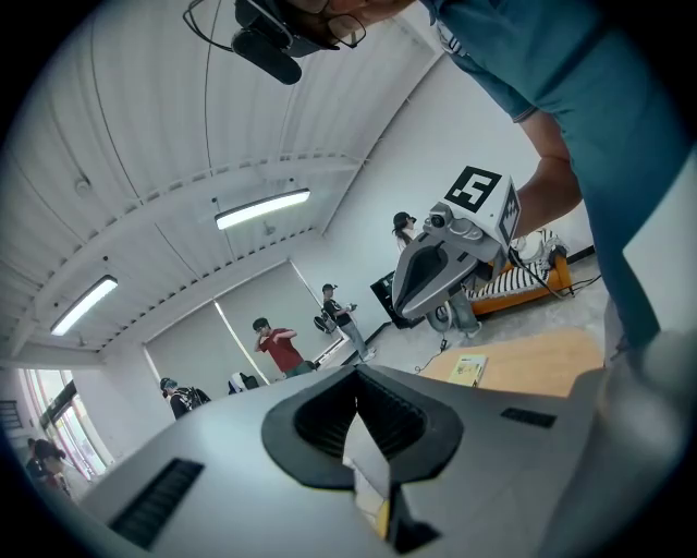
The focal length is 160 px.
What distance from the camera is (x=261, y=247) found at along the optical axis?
9.859 feet

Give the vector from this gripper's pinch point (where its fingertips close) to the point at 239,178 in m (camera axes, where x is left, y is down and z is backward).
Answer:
(1.139, -1.114, -1.210)

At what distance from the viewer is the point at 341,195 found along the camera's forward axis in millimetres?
2758

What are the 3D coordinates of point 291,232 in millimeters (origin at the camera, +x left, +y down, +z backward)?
(1232, -1036, -3245)

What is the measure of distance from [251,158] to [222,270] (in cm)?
215.7

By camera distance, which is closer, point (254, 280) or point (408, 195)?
point (408, 195)

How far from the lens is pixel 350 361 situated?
3.165 metres

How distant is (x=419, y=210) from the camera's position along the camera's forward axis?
2164mm

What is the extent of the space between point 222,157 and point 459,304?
2665 millimetres

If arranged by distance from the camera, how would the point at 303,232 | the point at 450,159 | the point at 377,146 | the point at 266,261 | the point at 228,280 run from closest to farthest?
1. the point at 450,159
2. the point at 377,146
3. the point at 228,280
4. the point at 266,261
5. the point at 303,232

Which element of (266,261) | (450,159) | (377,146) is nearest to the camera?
(450,159)

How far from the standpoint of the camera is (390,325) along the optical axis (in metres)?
3.577

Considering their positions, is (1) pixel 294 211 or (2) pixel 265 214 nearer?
(2) pixel 265 214

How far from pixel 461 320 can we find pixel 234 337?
347.7 cm

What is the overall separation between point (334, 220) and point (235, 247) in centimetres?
200.4

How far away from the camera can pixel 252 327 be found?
2.750 meters

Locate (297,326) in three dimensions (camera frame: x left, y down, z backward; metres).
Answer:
(1.041, 0.877, -3.120)

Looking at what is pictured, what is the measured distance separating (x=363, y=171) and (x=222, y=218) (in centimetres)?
214.2

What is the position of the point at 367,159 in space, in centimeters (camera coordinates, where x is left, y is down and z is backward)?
(-25.8, -184.9, -213.6)

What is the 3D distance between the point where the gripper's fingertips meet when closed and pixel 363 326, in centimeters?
362.4

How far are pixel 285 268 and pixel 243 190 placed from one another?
197.0 centimetres

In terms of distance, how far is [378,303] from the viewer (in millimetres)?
3783

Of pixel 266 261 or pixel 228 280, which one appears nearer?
pixel 228 280

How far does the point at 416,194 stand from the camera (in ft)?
6.800

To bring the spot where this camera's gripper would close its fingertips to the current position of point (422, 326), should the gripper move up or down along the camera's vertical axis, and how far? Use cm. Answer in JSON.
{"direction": "down", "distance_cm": 68.8}

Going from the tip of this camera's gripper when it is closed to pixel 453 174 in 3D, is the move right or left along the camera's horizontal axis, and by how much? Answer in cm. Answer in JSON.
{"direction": "right", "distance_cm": 127.1}

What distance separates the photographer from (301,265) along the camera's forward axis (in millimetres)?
3427
